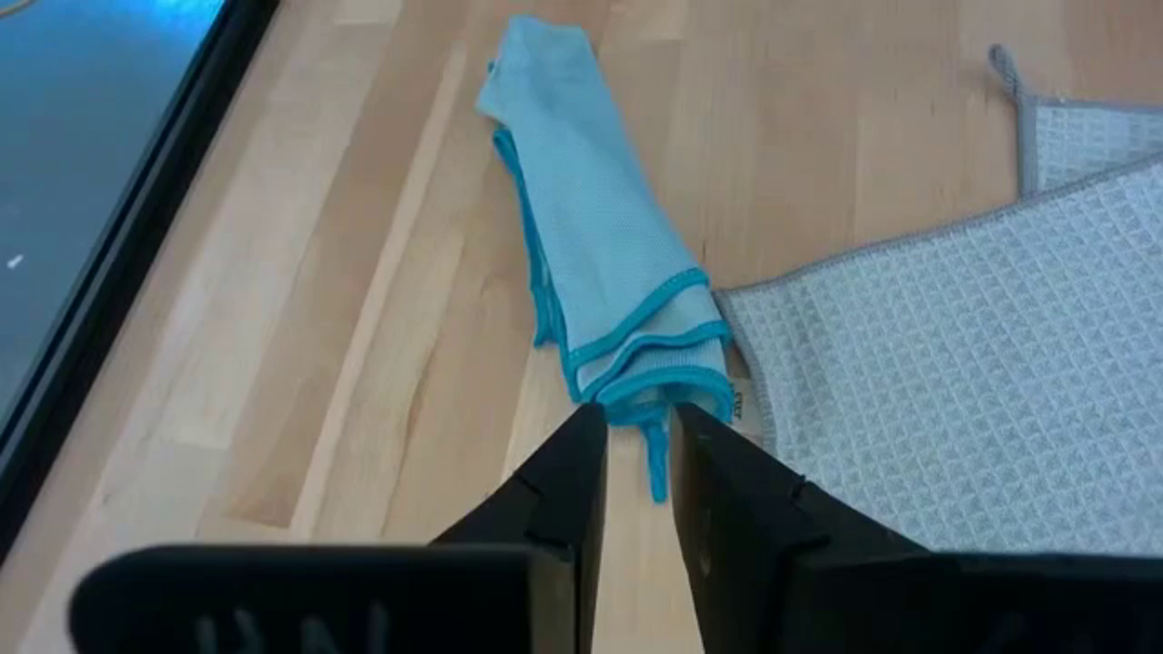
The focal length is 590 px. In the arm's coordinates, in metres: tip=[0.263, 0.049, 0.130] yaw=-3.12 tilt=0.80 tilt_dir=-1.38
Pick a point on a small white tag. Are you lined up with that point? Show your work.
Small white tag: at (745, 411)
Where the gripper would land if it went straight down: (674, 526)
Error right in the picture ≈ 0.031 m
Error up in the picture ≈ 0.044 m
Picture right, in the arm's axes = (cos(yaw), sin(yaw)) = (cos(-3.12), sin(-3.12)) = (-1.000, -0.022)
Picture up, in the arm's axes = (-sin(yaw), cos(yaw)) = (0.022, -1.000)
Move = error right * picture right + error up * picture up = 0.031 * (-1.000, -0.022) + 0.044 * (0.022, -1.000) = (-0.030, -0.045) m
Goal = tip + move = (0.263, 0.049) + (-0.030, -0.045) = (0.233, 0.004) m
Length of the move = sqrt((-0.030)^2 + (-0.045)^2) = 0.054 m
Lined up (within 0.02 m)? 0.054 >= 0.02, so no
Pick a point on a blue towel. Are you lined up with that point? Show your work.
Blue towel: at (636, 327)
Where the gripper would land if it went straight down: (674, 526)
Error right in the picture ≈ -0.009 m
Error up in the picture ≈ 0.073 m
Picture right, in the arm's axes = (cos(yaw), sin(yaw)) = (cos(-3.12), sin(-3.12)) = (-1.000, -0.022)
Picture up, in the arm's axes = (-sin(yaw), cos(yaw)) = (0.022, -1.000)
Move = error right * picture right + error up * picture up = -0.009 * (-1.000, -0.022) + 0.073 * (0.022, -1.000) = (0.011, -0.073) m
Goal = tip + move = (0.263, 0.049) + (0.011, -0.073) = (0.274, -0.024) m
Length of the move = sqrt(0.011^2 + (-0.073)^2) = 0.074 m
Lined up (within 0.02 m)? 0.074 >= 0.02, so no
